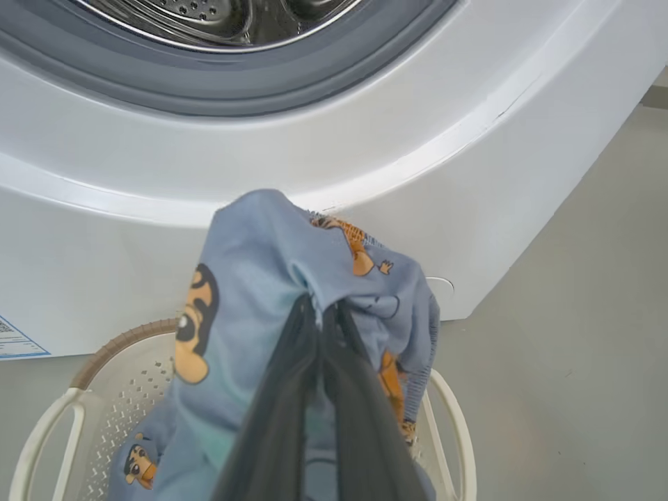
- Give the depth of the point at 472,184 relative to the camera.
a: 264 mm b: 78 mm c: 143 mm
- a: 264 mm
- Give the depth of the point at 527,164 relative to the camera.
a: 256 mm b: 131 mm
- a: 256 mm
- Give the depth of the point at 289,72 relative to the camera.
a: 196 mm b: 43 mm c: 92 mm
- a: 196 mm
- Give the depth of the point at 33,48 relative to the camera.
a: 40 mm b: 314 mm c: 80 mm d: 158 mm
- d: 158 mm
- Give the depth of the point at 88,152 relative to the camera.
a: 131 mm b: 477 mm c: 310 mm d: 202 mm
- d: 202 mm
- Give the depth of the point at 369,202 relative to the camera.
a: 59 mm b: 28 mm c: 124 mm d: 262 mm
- d: 262 mm
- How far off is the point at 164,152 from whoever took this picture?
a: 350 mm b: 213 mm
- b: 213 mm
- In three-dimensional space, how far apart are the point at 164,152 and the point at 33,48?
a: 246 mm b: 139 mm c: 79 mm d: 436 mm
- c: 79 mm
